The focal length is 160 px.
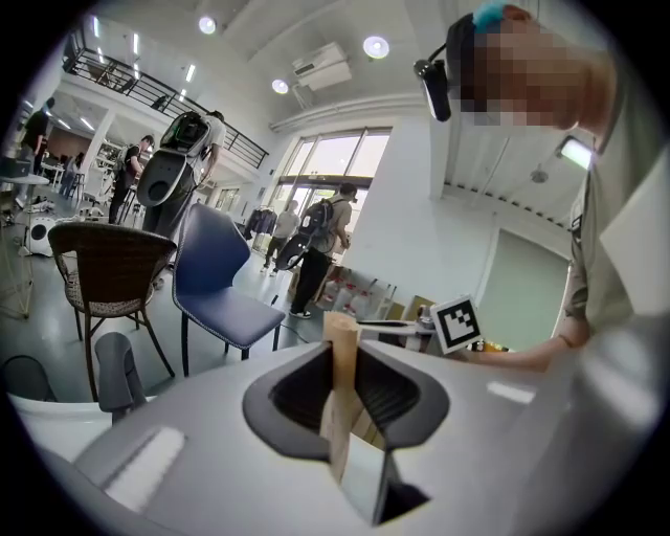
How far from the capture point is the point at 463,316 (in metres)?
0.171

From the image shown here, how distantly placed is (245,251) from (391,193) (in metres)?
2.691

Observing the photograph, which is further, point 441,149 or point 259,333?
point 441,149

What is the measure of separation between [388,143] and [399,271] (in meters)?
2.740

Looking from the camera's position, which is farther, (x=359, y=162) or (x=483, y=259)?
(x=359, y=162)

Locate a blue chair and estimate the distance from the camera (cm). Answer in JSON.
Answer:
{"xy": [220, 283], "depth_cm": 70.0}

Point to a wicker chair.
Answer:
(104, 272)

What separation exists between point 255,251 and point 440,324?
15.889 ft

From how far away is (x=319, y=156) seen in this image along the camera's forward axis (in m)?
4.012

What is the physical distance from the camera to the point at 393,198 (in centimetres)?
265.5

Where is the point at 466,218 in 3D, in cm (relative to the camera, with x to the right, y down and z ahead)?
(204.5, -78.2, 209.0)

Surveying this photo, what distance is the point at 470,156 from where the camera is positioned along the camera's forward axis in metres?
1.413

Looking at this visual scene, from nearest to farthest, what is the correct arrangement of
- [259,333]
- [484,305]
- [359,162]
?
[259,333] → [484,305] → [359,162]

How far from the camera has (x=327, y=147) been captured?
12.995 feet

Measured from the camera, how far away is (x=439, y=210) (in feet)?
7.505

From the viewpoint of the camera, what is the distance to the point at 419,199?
2.446 meters

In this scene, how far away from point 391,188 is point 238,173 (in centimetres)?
475.7

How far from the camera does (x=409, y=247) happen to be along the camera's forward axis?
2.449 meters

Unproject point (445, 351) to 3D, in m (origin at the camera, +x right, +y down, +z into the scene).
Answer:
(0.136, 0.109, 0.167)

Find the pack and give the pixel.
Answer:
(341, 361)
